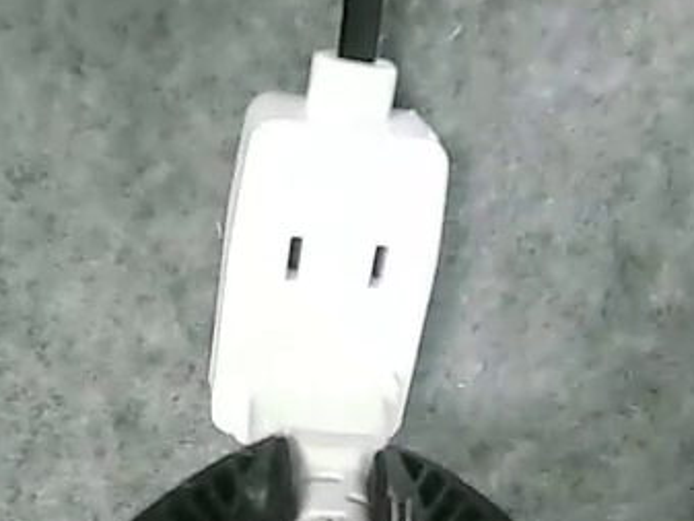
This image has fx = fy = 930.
Please report the distance between the lens and the white outlet socket near x=330, y=289. No need to be exact. -> Around 138 millimetres
Give me the direct distance from the white outlet socket near x=330, y=289 to point x=579, y=285. No need to be exact. -> Around 45 millimetres
Need depth of point x=429, y=373 from the camera. No need to be exact. -> Around 158 millimetres
Point x=155, y=392 is how far from the camera? No need to be exact. -> Around 155 millimetres
Estimate how far point x=662, y=68 lies from point x=52, y=64 in the physical scene. No need to be exact. -> Around 92 millimetres
Estimate depth: point x=482, y=221. No need to be exact. -> Around 151 millimetres
Point x=573, y=484 — depth? No need to be exact. -> Around 165 millimetres
